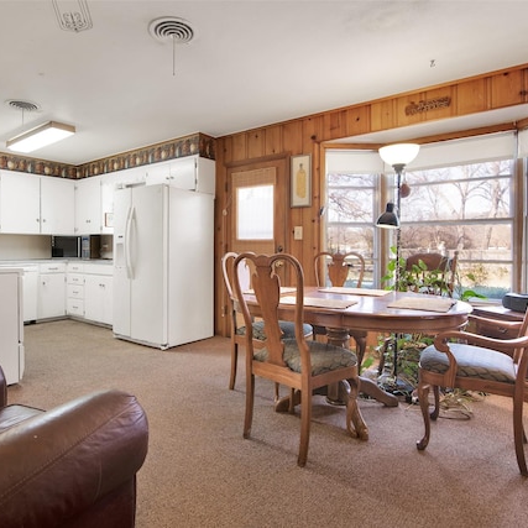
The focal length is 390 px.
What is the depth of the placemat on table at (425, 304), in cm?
215.4
